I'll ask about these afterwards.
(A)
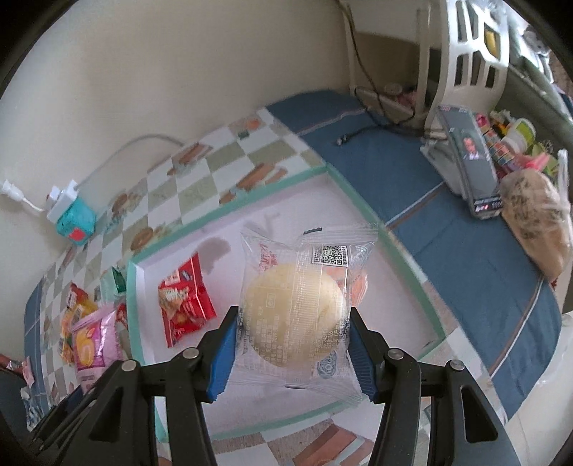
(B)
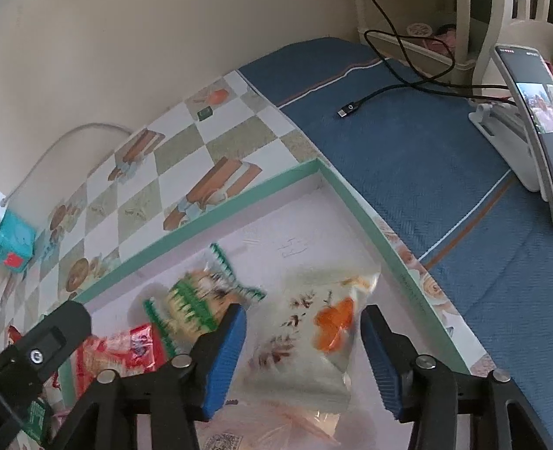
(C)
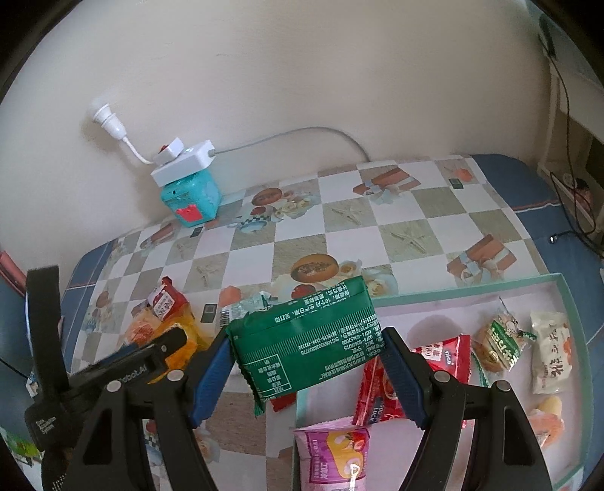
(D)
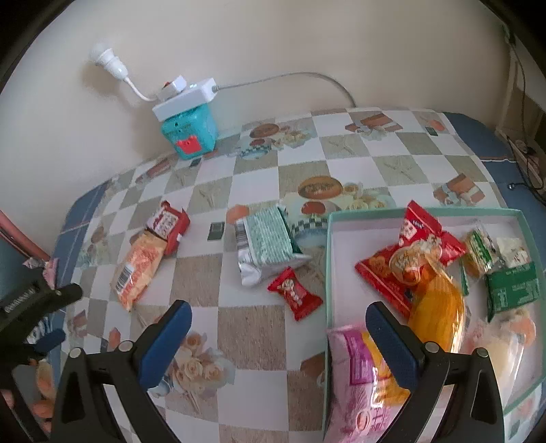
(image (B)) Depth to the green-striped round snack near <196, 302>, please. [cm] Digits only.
16.3
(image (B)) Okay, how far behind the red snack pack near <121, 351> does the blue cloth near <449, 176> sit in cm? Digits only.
3.5
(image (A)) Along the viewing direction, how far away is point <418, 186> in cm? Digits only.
24.9
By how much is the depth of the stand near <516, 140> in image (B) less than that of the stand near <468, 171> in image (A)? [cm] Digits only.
3.1
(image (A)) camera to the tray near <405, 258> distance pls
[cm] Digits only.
17.9
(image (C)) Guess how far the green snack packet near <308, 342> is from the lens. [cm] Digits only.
9.9
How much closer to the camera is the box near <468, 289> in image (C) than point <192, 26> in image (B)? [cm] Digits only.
13.7
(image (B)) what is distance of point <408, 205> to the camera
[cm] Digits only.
18.0
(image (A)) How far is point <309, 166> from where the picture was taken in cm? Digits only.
29.2
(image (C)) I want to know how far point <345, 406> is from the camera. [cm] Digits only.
16.4
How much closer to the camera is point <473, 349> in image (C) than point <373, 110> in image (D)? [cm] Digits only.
15.1
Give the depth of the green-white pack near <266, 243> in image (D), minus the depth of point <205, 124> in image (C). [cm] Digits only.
-10.9
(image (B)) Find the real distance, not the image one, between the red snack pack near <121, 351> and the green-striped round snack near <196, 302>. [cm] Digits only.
6.7
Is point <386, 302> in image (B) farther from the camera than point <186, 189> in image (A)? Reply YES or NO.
NO.
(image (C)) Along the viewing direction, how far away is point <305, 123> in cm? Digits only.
31.5
